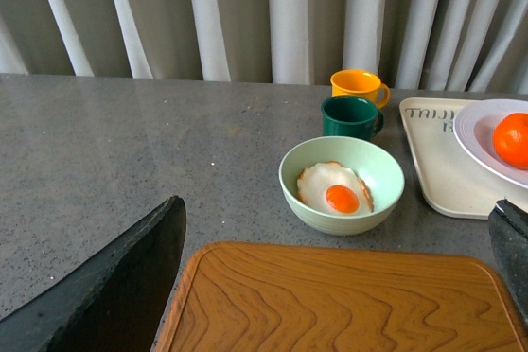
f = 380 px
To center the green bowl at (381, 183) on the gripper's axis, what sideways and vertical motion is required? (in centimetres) It's 8.4 centimetres right and 19.5 centimetres down in the gripper's frame.
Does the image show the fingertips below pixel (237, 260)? No.
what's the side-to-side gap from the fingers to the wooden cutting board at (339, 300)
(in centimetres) From here, 2.5 centimetres right.
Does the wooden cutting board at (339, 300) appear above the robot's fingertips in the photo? No.
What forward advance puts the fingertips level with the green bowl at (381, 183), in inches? The green bowl at (381, 183) is 10.3 inches ahead.
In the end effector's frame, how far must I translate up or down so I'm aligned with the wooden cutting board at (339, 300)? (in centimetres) It's 21.8 centimetres down in the gripper's frame.
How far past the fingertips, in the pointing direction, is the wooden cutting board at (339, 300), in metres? Something like 0.129 metres.
